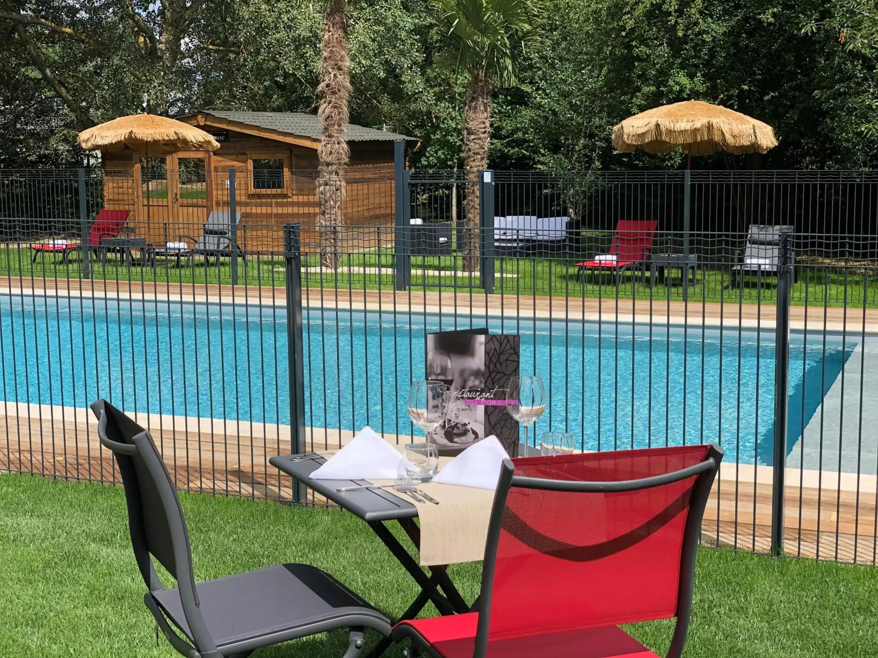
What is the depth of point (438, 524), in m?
3.04
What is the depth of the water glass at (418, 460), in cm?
328.9
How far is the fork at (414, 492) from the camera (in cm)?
324.8
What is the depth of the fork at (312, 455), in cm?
371.1
